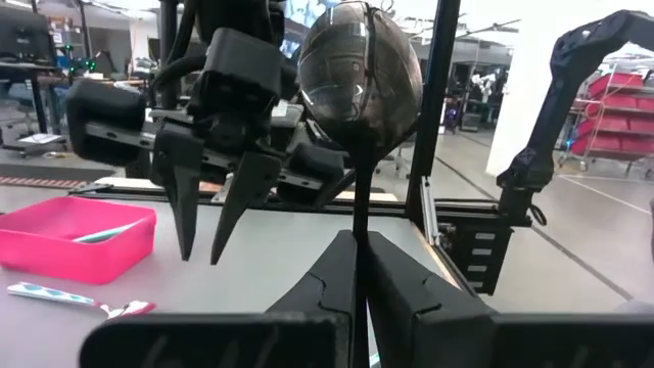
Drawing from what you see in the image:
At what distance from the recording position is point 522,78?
12.502ft

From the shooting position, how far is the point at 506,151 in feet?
13.147

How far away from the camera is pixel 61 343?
0.348 meters

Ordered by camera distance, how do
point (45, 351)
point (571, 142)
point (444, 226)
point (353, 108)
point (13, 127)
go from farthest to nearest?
1. point (571, 142)
2. point (13, 127)
3. point (444, 226)
4. point (45, 351)
5. point (353, 108)

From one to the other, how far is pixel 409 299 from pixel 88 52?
18.500ft

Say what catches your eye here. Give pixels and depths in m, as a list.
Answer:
- dark spoon (358, 93): 0.093 m
- bowl (358, 72): 0.093 m

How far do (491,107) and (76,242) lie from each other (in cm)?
564.4

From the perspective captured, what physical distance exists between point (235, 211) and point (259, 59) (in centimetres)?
10.0

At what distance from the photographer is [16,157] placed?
11.477 ft

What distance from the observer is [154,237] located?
574mm

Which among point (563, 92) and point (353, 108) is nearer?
point (353, 108)

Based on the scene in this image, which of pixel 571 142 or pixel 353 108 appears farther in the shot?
pixel 571 142

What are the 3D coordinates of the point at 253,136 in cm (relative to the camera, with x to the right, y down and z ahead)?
(-5.6, -3.8, 24.6)

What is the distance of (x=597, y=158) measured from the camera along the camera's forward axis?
4.856 m

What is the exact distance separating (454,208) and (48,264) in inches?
30.48

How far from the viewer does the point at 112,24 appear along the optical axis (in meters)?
4.579

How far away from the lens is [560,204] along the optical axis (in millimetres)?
3577

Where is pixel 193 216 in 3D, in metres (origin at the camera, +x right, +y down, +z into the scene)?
(-0.086, 0.018, 0.208)
